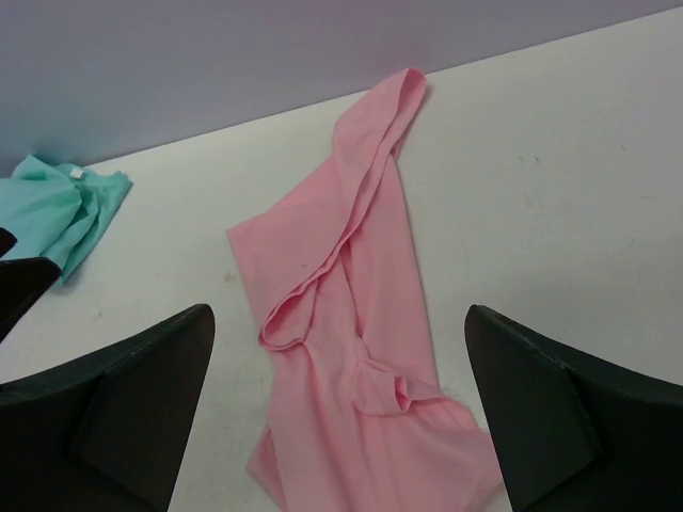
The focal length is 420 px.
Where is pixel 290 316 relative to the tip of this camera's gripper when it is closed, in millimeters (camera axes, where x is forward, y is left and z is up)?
(264, 45, -42)

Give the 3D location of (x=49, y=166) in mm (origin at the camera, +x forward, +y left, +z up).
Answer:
(661, 461, 139)

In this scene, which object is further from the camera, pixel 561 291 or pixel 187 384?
pixel 561 291

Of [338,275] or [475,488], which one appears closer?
[475,488]

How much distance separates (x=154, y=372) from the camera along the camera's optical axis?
0.104m

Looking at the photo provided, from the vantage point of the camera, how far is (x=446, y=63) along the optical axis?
0.531m

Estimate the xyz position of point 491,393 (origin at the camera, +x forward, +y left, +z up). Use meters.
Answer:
(0.121, -0.044, -0.040)

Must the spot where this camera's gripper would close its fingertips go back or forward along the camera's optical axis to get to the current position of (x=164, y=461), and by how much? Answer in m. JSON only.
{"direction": "back", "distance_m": 0.039}

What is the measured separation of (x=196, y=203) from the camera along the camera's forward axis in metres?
0.578

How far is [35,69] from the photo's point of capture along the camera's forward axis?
53.1 cm

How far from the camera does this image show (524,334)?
0.108 m

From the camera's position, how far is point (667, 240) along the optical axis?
35.8 centimetres

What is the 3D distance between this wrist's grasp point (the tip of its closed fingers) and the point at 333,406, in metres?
0.254

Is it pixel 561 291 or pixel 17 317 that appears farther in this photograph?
pixel 561 291

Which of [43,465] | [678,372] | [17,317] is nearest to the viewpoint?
[43,465]

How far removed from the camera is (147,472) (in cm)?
10.0

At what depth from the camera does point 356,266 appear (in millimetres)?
434

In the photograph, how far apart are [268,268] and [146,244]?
0.223 meters

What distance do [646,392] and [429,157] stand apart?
1.438ft

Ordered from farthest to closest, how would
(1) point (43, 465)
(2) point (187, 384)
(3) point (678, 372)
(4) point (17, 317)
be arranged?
(3) point (678, 372)
(4) point (17, 317)
(2) point (187, 384)
(1) point (43, 465)

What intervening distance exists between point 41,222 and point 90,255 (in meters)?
0.078

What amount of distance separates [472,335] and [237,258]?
38.9cm

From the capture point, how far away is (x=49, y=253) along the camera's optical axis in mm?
563

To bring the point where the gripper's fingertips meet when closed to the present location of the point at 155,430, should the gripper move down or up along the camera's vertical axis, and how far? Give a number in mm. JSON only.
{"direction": "down", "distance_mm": 25}

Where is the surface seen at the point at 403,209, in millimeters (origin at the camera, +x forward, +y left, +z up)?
(454, -70, 48)

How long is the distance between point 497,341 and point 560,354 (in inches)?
0.93

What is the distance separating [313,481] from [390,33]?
1.577 feet
